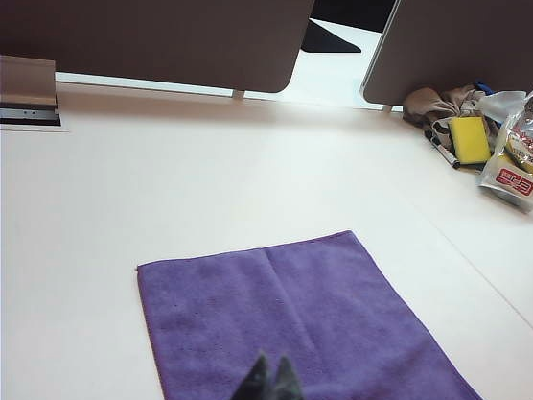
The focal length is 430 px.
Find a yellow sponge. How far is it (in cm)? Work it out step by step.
Pixel: (470, 139)
Edge pixels: (464, 117), (475, 163)
Apparent size = sqrt((475 - 464)**2 + (163 - 117)**2) = 47 px
Physical size ~ 10.5 cm
Depth = focal length * physical size / apparent size = 430 * 10.5 / 47 = 96.1 cm
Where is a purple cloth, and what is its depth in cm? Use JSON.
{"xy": [313, 302], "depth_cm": 49.7}
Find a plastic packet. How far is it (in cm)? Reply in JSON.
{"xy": [516, 173], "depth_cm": 85.5}
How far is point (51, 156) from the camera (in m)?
0.556
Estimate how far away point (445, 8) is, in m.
0.946
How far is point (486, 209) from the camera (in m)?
0.828
